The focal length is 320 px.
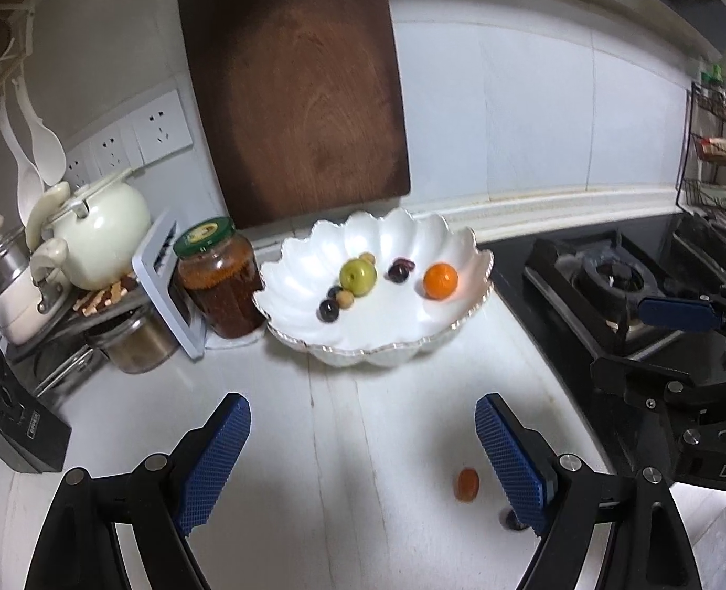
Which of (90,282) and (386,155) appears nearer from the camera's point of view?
(90,282)

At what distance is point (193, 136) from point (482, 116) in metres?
0.435

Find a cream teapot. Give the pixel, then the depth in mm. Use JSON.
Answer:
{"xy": [99, 236], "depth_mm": 287}

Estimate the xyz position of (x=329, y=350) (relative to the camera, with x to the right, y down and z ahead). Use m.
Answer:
(-0.030, 0.048, 0.279)

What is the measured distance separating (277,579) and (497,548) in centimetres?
17.8

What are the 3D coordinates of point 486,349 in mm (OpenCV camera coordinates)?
(137, 60, 338)

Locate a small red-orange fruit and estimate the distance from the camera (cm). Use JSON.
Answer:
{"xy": [469, 483], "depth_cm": 21.8}

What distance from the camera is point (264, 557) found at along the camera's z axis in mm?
195

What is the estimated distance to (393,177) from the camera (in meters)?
0.441

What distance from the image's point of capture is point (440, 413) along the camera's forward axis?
0.288 metres

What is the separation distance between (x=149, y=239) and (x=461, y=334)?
0.383 m

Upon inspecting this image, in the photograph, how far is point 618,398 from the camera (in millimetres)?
244

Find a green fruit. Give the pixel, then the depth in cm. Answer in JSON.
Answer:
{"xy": [359, 277], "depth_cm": 40.5}

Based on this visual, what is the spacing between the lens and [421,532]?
0.202 meters

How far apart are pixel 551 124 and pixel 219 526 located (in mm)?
731

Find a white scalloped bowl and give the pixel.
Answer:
(382, 344)

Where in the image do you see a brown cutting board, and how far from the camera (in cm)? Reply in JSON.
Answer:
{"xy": [298, 84], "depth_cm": 34.4}

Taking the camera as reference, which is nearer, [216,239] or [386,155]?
[216,239]

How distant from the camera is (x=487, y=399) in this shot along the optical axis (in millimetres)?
104

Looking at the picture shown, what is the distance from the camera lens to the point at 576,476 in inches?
2.37

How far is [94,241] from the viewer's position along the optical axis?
11.17 inches

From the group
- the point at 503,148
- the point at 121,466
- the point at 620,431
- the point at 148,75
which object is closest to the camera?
the point at 620,431
